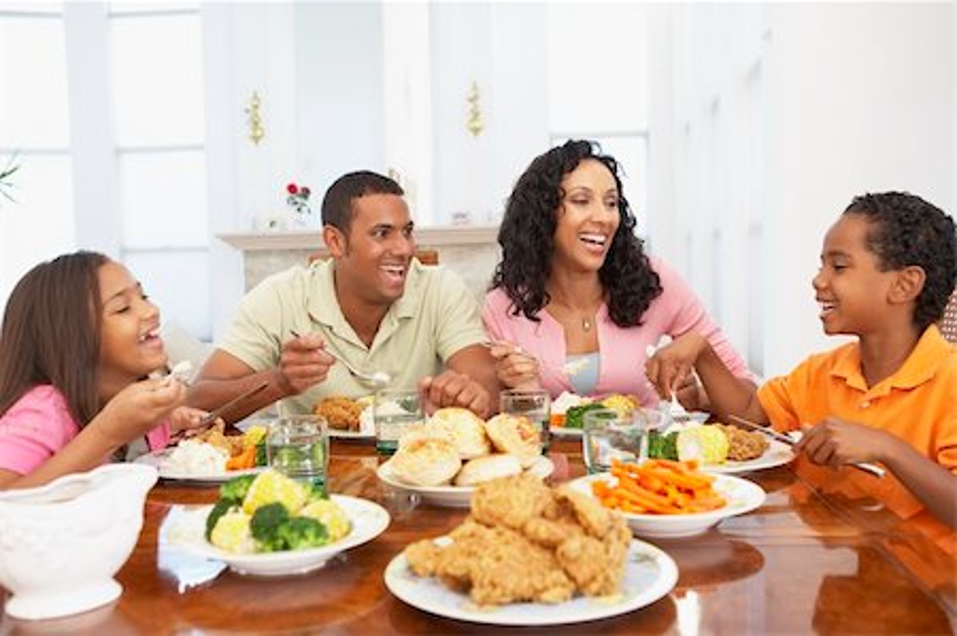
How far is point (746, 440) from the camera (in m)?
1.439
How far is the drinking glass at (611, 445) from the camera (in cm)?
131.7
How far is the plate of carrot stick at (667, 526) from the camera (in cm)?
110.7
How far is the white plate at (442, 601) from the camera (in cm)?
83.4
